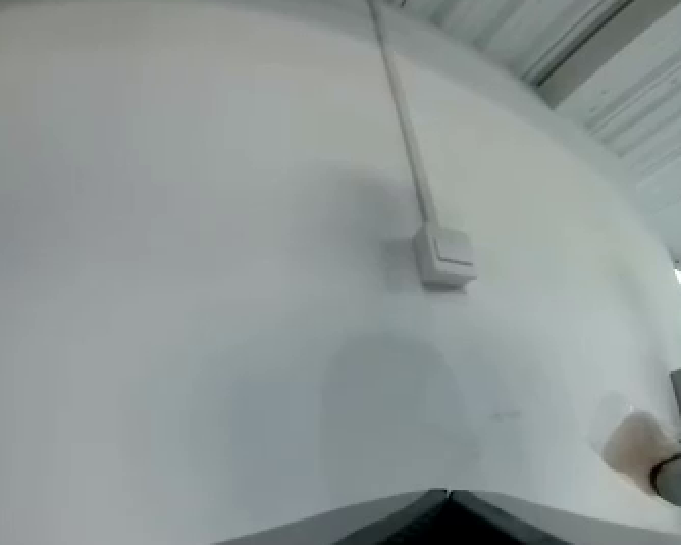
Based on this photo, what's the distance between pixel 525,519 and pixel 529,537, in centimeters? Looks like 1.1 centimeters.
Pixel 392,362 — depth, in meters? Around 0.372 meters.
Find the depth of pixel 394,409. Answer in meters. Pixel 394,409 sits about 0.341 meters away.
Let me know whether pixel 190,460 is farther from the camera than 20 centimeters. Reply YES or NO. YES.
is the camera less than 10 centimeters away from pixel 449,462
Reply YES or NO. NO.
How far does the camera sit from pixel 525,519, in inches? Roughly 2.2 inches.
